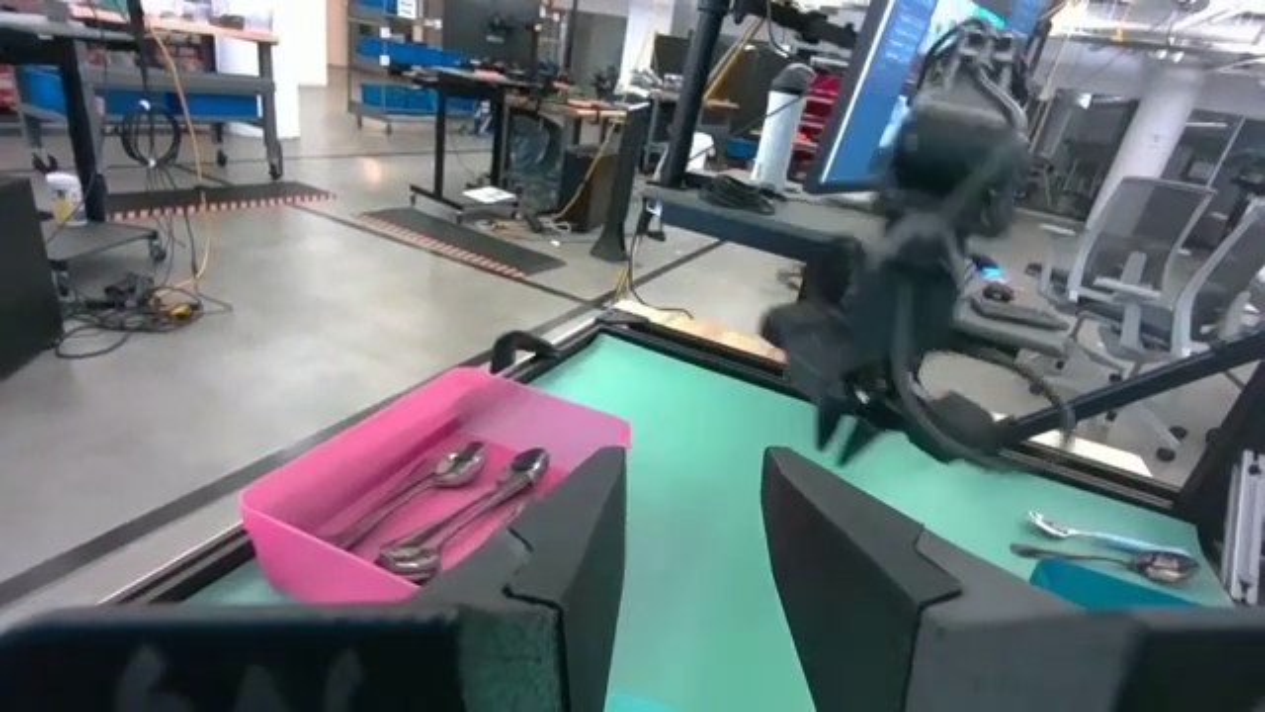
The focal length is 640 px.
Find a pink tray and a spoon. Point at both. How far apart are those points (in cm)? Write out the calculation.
Pink tray: pixel (471, 406), depth ≈ 62.4 cm
Spoon: pixel (1161, 566), depth ≈ 60.7 cm
Gap in the image plane ≈ 68.2 cm
Depth gap = 62.4 - 60.7 = 1.7 cm
Total distance = sqrt(gap in the image plane^2 + depth gap^2) = sqrt(68.2^2 + 1.7^2) = 68.2 cm
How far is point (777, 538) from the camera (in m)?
0.096
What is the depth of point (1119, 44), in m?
4.333
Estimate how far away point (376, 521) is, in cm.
49.6
